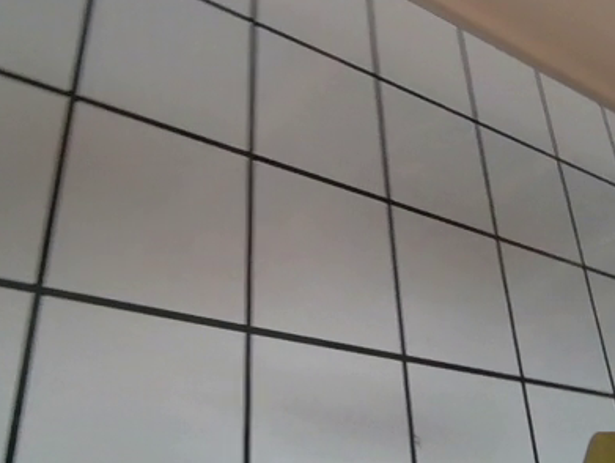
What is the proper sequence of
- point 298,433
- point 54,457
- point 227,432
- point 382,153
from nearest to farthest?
point 54,457 → point 227,432 → point 298,433 → point 382,153

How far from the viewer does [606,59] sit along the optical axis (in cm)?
64.1

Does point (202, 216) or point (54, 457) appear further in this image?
point (202, 216)

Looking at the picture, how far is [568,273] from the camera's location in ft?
1.584

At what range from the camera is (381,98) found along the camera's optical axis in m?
0.435

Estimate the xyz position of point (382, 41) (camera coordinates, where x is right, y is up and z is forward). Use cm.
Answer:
(5.5, 14.0, 46.4)

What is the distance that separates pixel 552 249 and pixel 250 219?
266 millimetres

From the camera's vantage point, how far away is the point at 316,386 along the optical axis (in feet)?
1.018

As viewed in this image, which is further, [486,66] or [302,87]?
[486,66]

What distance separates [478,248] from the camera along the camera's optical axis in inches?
16.97

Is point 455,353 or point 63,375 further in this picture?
point 455,353

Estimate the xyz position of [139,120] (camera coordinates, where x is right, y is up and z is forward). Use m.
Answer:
(-0.086, 0.056, 0.311)

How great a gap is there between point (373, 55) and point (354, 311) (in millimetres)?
201

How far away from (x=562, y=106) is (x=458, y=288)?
0.914ft

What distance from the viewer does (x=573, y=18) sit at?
59.1cm

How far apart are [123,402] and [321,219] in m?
0.155

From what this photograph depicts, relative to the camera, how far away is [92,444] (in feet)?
0.781

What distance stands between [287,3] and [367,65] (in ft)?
0.231

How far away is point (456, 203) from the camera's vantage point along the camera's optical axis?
43.6cm

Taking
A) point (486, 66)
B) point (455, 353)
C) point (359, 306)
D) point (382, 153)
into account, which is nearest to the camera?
point (359, 306)

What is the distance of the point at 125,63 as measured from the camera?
12.60 inches

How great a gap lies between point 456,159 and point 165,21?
22.7cm

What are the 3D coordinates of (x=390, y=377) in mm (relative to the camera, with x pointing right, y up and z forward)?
(45, -79, 341)
